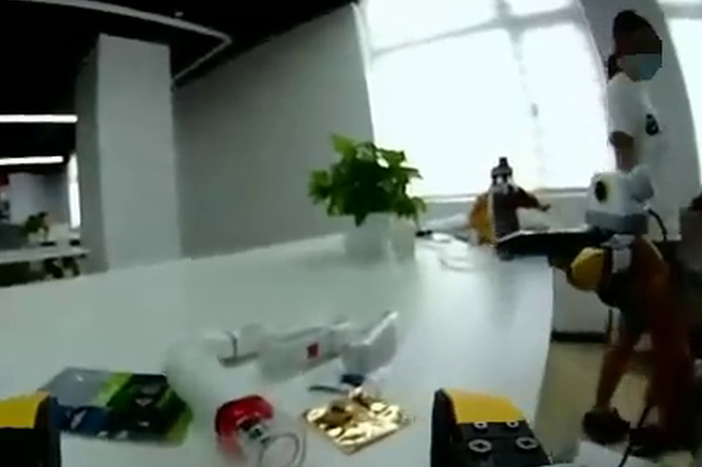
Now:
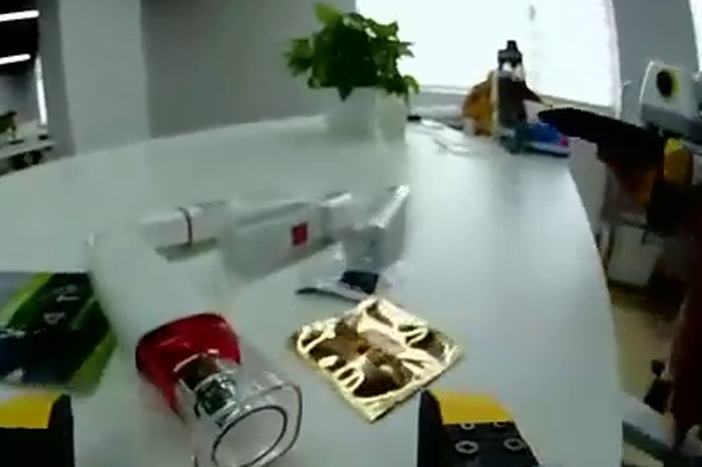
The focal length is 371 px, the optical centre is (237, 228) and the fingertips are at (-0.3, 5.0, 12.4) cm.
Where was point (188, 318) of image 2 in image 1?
[245, 394]
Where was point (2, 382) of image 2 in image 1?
[108, 439]
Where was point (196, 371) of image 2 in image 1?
[249, 423]
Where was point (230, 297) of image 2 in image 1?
[267, 389]
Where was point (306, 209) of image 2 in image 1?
[320, 332]
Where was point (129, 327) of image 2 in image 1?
[209, 401]
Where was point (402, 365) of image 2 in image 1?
[372, 427]
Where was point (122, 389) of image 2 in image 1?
[201, 442]
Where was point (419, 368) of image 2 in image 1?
[383, 429]
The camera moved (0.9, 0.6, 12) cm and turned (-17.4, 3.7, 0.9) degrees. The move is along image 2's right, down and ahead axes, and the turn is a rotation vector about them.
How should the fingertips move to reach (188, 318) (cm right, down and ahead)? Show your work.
Same point in image 1: (245, 394)
Lens distortion: too large to triangulate
Depth by eye ≈ 13.6 cm
Right of the camera = (x - centre x) × depth / focal length = (188 - 237) × 13.6 / 371 = -1.8 cm
Down from the camera = (y - centre y) × depth / focal length = (318 - 228) × 13.6 / 371 = 3.3 cm
Offset = (right, down, depth) - fingertips = (-1.8, 3.3, 13.6) - (-0.3, 5.0, 12.4) = (-1.5, -1.7, 1.2) cm
Between the fingers? maybe
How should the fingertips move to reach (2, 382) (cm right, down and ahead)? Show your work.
Same point in image 1: (108, 439)
Lens distortion: too large to triangulate
Depth by eye ≈ 14.6 cm
Right of the camera ≈ -11.8 cm
Down from the camera ≈ 7.7 cm
Offset = (right, down, depth) - fingertips = (-11.8, 7.7, 14.6) - (-0.3, 5.0, 12.4) = (-11.5, 2.7, 2.2) cm
Between the fingers? no
